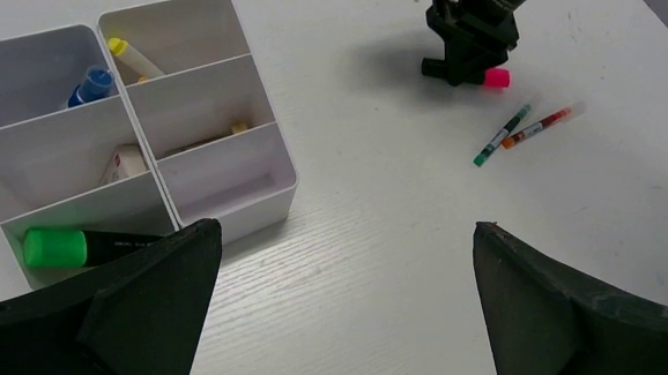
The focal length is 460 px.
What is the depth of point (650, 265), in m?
0.482
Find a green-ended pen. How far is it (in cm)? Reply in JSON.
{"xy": [494, 143], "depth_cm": 50.0}
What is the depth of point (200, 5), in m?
0.339
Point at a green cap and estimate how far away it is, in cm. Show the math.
Location: (47, 247)
Opposite edges: (54, 229), (54, 267)
Size in the image = 267 − 229 = 38 px
Physical size ≈ 2.5 cm
Depth = focal length × physical size ÷ size in the image = 460 × 2.5 ÷ 38 = 30.3 cm
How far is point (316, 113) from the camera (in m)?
0.471
